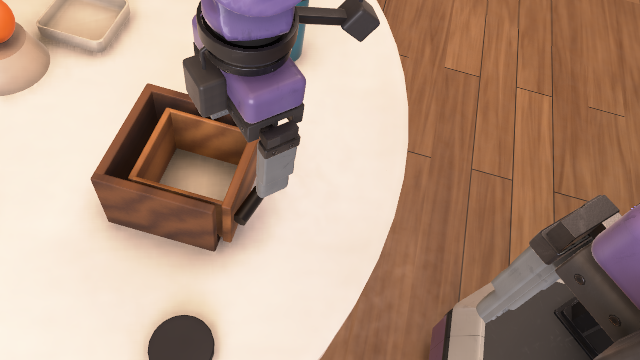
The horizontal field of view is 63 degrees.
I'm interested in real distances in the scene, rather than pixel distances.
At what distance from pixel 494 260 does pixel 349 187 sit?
966mm

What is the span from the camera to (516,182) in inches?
63.53

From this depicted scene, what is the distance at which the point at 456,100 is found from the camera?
69.54 inches

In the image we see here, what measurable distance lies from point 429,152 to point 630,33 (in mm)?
1129

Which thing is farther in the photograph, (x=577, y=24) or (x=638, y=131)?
(x=577, y=24)

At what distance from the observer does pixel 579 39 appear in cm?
203.1

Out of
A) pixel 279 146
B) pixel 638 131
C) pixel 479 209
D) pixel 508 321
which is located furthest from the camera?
pixel 638 131

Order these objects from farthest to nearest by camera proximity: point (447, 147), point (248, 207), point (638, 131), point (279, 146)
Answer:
point (638, 131), point (447, 147), point (248, 207), point (279, 146)

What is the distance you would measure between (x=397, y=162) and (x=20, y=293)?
17.14 inches

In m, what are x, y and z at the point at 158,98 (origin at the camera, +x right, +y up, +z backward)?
(-0.174, 0.088, -0.565)

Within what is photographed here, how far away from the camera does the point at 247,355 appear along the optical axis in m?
0.508

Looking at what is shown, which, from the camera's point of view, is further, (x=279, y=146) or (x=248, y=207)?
(x=248, y=207)

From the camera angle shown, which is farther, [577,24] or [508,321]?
[577,24]

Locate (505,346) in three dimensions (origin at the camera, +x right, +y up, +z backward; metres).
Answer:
(0.376, -0.338, -1.066)

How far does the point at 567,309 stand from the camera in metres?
1.108

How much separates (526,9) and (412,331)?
143.5cm

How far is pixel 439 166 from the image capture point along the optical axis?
160.6 centimetres

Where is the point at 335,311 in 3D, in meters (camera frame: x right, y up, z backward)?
(0.016, -0.136, -0.543)

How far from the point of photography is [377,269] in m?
1.393

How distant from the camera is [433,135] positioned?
167.0cm

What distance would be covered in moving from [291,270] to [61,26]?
45.6 centimetres

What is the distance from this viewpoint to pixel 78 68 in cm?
66.9

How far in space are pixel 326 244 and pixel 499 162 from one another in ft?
3.960
